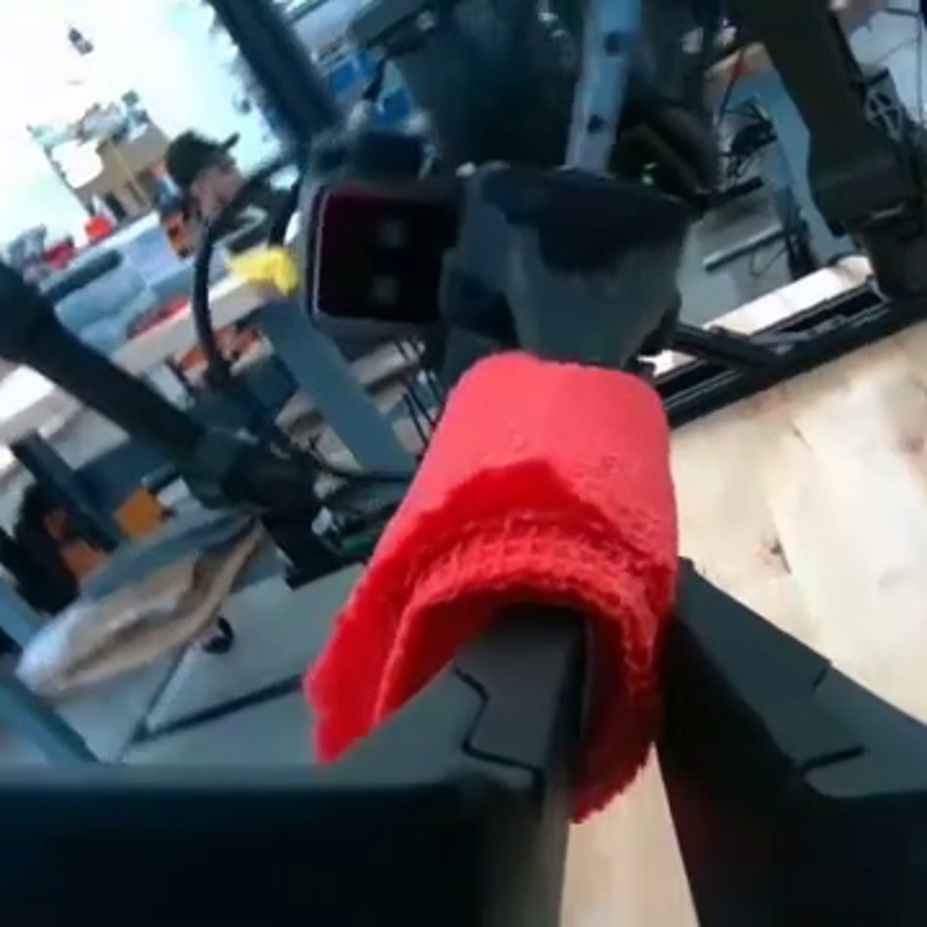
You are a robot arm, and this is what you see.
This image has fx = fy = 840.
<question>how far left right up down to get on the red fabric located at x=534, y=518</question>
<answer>It needs 1.1cm left and 1.8cm up.</answer>
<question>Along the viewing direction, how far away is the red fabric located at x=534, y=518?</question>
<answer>It's 9.1cm away.</answer>
